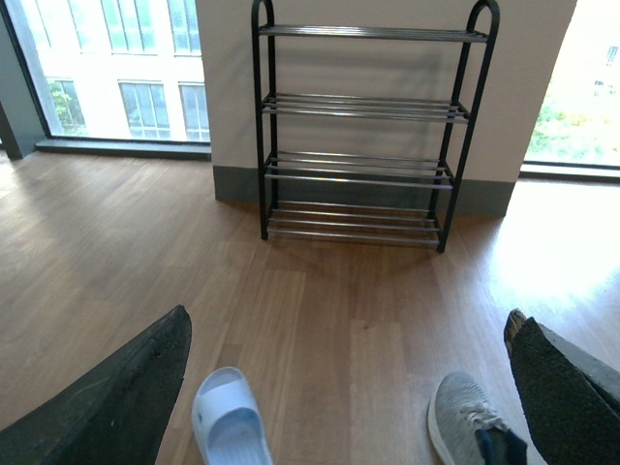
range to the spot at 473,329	787 millimeters
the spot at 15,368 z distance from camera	692 millimeters
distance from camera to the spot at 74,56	1700 millimeters
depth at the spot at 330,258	996 millimeters
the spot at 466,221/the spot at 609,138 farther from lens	The spot at 609,138
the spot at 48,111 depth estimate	1706 millimeters
